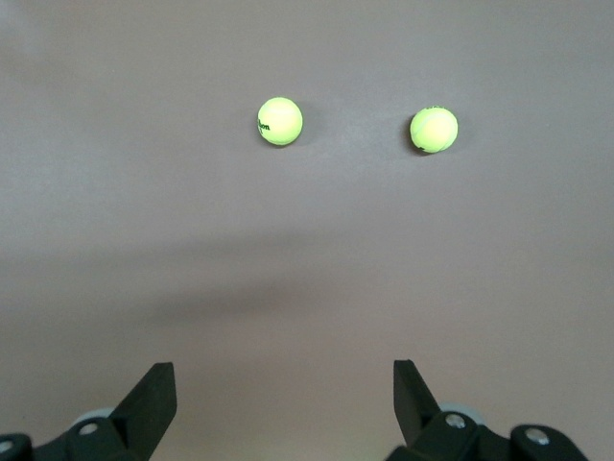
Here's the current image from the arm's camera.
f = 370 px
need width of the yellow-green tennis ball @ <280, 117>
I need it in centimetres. It measures about 6.5 centimetres.
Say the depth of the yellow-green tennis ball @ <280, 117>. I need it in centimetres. 53.8 centimetres or so.
